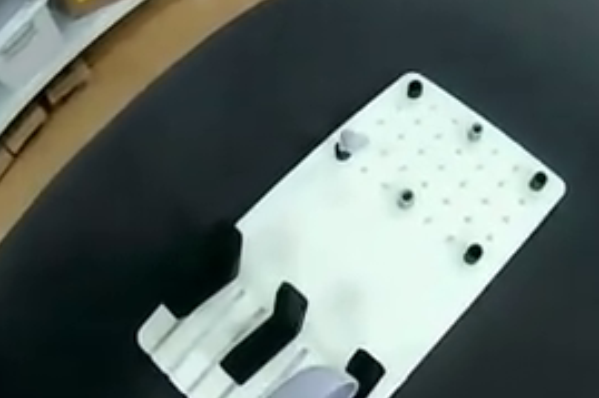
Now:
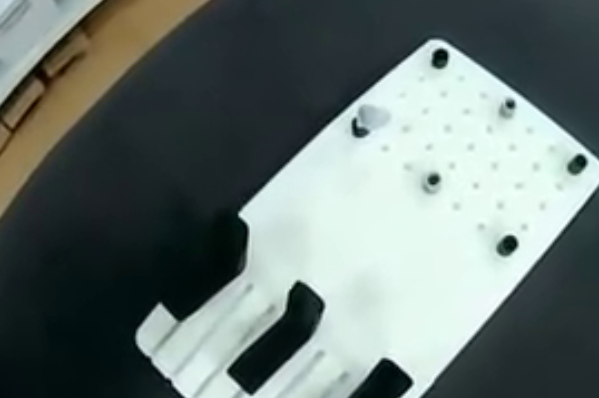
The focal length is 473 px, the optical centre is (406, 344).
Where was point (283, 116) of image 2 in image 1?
[275, 141]
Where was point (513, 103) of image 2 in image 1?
[480, 128]
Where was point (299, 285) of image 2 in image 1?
[285, 286]
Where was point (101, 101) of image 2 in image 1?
[110, 123]
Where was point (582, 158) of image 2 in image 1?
[542, 176]
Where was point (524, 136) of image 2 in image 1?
[490, 157]
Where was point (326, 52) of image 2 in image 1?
[314, 84]
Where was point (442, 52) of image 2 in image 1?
[416, 83]
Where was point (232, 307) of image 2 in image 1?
[226, 310]
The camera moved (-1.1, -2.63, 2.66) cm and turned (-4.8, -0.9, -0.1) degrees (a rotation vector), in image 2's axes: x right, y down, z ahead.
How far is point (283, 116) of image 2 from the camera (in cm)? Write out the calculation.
Match in image 1: (275, 141)
Lens distortion: too large to triangulate
Estimated depth ≈ 28.8 cm
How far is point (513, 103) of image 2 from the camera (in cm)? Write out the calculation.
Match in image 1: (480, 128)
Lens distortion: too large to triangulate
Estimated depth ≈ 28.0 cm
